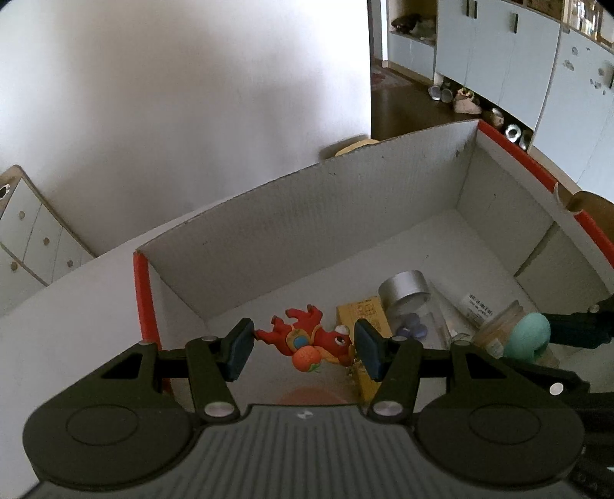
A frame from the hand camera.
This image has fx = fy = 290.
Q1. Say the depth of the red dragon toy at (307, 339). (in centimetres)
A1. I'd say 14.8 cm.

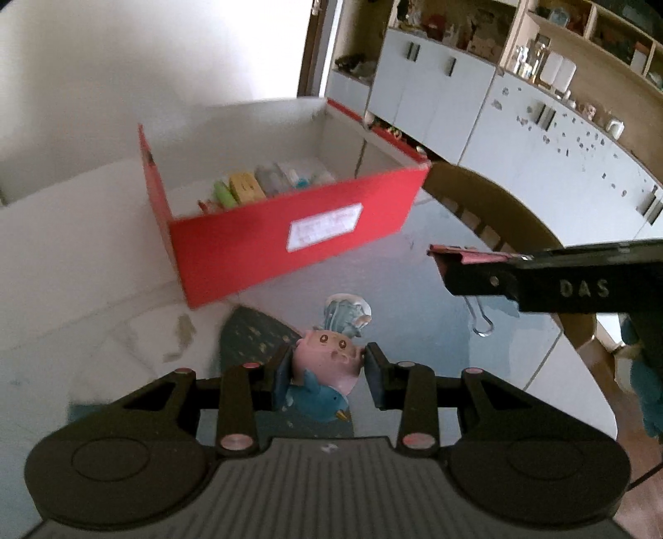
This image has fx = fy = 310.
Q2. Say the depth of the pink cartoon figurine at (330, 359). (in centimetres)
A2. I'd say 13.4 cm.

